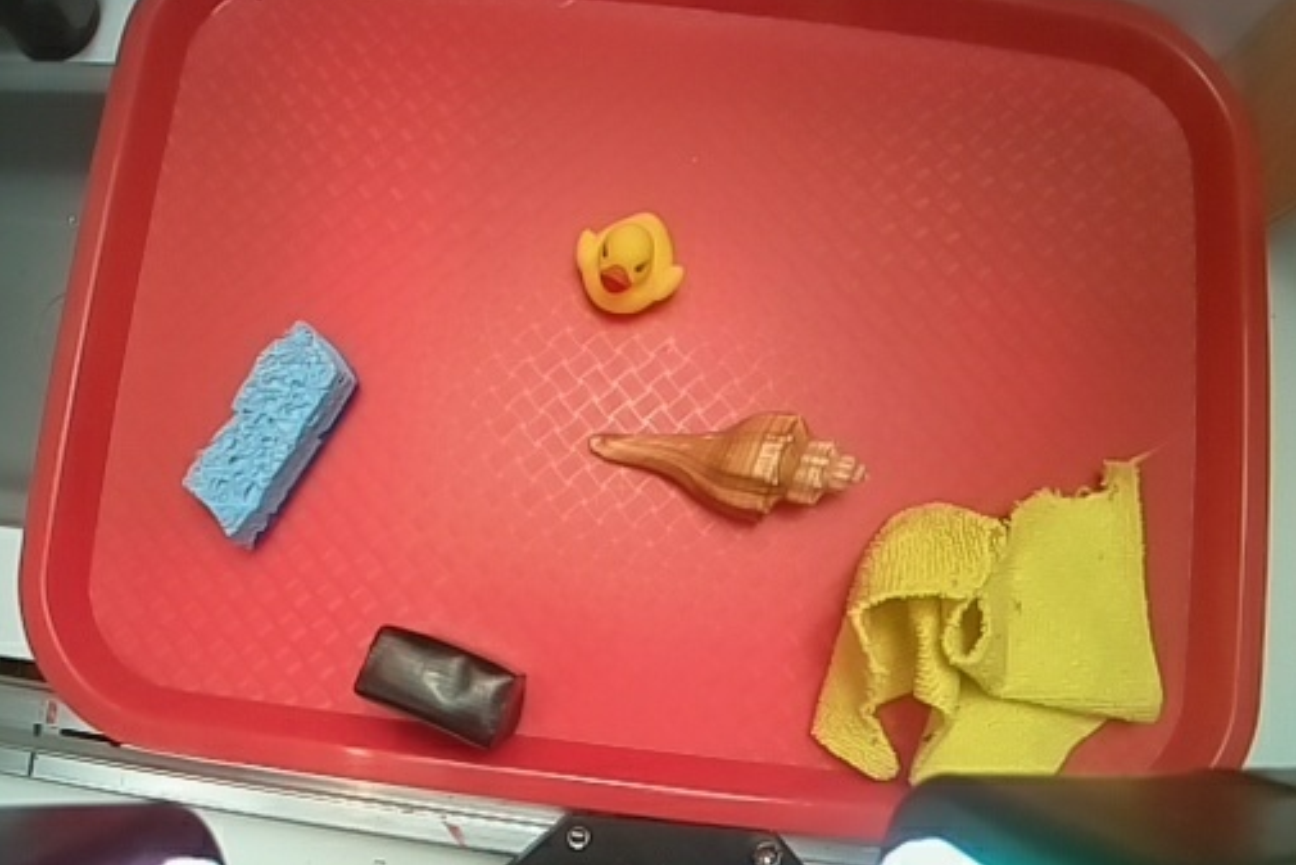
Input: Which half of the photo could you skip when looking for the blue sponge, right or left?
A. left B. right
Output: B
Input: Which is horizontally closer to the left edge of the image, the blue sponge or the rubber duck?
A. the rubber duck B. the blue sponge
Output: B
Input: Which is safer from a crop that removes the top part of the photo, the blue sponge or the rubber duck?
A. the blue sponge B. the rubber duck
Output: A
